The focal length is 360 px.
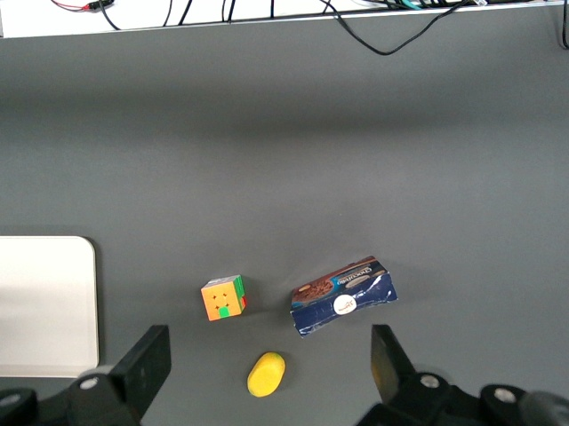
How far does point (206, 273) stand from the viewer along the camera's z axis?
2.053 ft

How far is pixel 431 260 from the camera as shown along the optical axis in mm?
616

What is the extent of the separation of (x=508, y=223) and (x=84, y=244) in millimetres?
740

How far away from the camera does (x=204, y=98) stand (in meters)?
0.61

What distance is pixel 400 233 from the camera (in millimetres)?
615

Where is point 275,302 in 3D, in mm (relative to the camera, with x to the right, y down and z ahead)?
(-26, 163, 626)

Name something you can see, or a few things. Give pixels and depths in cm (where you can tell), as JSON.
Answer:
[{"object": "tray", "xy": [44, 306]}, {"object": "coloured cube", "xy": [223, 297], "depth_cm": 55.6}, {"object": "dark tabletop", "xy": [356, 160], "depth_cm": 61.2}, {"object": "blue cookie box", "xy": [342, 295], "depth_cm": 51.1}]

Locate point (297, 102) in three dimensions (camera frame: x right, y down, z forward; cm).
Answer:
(1.3, -18.7, 61.0)

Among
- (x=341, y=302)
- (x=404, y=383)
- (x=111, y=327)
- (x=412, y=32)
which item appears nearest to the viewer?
(x=404, y=383)

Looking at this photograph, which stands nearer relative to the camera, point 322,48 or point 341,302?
point 341,302

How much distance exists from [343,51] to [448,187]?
0.966 feet

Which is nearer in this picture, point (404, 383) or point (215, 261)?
point (404, 383)

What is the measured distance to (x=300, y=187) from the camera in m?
0.62

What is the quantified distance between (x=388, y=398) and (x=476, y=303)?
0.60 meters

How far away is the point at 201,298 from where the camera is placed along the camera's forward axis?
2.061 ft

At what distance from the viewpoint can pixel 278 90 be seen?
2.001ft

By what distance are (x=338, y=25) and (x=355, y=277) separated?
42.2cm

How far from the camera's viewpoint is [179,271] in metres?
0.63
